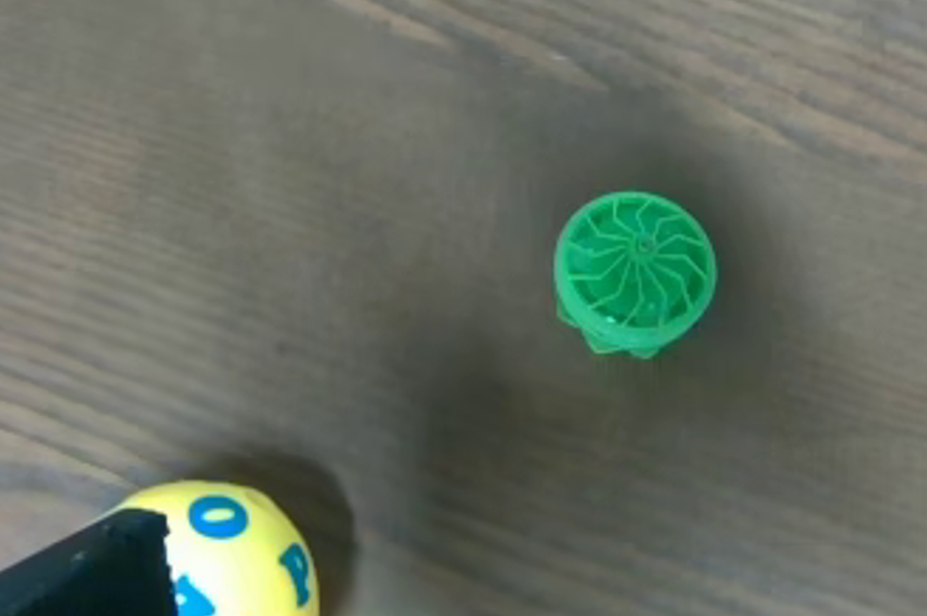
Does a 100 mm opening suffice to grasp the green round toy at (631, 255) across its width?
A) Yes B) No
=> A)
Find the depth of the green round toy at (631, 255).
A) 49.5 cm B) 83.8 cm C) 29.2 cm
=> C)
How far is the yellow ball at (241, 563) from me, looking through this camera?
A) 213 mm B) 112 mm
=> A)
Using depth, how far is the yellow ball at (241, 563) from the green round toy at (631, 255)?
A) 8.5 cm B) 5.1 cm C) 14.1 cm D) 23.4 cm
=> C)
